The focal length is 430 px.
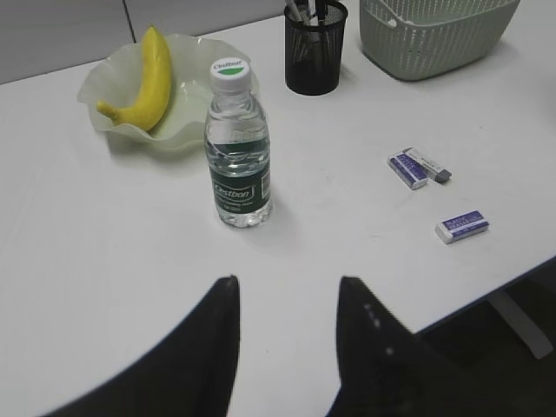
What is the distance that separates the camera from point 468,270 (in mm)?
403

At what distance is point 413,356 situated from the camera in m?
0.078

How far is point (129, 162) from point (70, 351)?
223 mm

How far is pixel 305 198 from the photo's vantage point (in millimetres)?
464

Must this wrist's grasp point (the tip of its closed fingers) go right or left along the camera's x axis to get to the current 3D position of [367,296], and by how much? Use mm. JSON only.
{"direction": "right", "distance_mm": 19}

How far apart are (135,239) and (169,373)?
37.9 cm

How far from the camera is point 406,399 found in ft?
0.214

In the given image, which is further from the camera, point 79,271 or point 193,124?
point 193,124

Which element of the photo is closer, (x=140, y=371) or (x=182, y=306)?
(x=140, y=371)

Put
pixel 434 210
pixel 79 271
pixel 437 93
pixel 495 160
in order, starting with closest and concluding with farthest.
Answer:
pixel 79 271
pixel 434 210
pixel 495 160
pixel 437 93

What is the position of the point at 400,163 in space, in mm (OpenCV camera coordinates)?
(135, -32, 477)

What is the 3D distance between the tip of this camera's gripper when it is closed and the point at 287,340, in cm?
25.6

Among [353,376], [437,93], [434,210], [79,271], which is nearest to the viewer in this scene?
[353,376]

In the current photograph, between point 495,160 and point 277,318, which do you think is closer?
point 277,318

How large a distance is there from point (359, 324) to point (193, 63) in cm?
55.8

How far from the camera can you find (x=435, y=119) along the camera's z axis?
21.59 inches

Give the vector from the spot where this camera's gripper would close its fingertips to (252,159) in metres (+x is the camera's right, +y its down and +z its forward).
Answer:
(-0.025, -0.064, 0.252)

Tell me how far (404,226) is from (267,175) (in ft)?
0.501

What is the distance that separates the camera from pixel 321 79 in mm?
572

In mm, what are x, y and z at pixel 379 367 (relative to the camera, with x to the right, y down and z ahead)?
(18, 31, 77)

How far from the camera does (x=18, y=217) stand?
0.451m

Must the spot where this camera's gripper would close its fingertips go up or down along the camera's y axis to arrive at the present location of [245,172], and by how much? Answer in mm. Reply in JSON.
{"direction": "up", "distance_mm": 53}

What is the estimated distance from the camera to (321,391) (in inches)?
13.13

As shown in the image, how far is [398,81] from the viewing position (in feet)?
1.987

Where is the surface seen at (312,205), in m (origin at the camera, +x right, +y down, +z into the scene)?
(0.036, 0.014, 0.457)

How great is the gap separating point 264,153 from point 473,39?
1.215 ft

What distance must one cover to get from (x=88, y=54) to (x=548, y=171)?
636 mm
